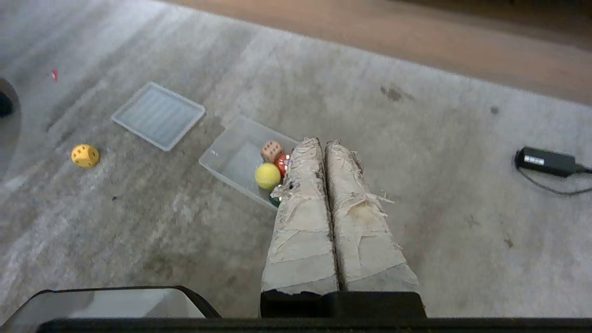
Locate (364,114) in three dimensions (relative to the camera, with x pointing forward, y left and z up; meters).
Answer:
(0.867, -0.201, 0.158)

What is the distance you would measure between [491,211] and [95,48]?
4.791 ft

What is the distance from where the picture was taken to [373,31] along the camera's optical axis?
105.2 cm

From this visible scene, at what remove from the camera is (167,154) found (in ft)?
2.839

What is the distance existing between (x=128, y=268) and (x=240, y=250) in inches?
10.89

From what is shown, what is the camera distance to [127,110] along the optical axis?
96.7 cm

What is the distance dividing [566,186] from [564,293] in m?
0.261

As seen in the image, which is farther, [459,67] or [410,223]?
[459,67]

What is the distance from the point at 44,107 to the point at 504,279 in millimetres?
1447

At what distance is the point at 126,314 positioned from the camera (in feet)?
1.386

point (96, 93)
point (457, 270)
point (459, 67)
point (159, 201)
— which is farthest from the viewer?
point (96, 93)

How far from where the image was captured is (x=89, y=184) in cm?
84.2

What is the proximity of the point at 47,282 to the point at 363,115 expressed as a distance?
0.918 meters

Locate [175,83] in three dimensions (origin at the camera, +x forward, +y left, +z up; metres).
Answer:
(1.012, 0.413, 0.288)

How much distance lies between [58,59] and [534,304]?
1675 mm

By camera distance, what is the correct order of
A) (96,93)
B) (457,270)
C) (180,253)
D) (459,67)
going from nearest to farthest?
(457,270) < (180,253) < (459,67) < (96,93)

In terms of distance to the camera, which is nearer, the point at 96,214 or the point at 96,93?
the point at 96,214

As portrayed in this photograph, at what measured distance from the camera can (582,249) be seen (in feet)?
2.105

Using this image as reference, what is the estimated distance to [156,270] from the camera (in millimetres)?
701

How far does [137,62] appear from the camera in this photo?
43.06 inches

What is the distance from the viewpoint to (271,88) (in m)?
0.956

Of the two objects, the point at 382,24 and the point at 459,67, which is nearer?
the point at 459,67

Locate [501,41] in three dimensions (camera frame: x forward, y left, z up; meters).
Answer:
(0.971, -0.682, 0.419)
